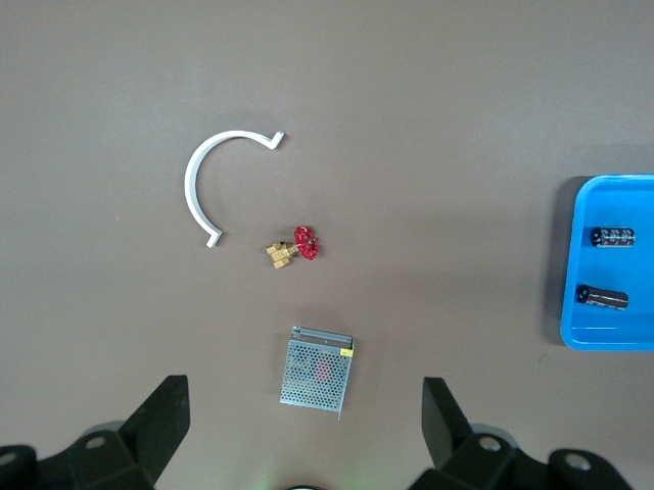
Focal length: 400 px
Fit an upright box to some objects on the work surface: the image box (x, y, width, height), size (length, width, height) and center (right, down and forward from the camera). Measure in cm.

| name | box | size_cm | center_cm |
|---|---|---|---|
| brass valve | [267, 226, 53, 42] | [7.4, 4.8, 4.4] | [-5.1, 0.5, 58.9] |
| metal power supply | [280, 327, 75, 89] | [12.2, 9.9, 3.7] | [-1.6, 19.7, 62.8] |

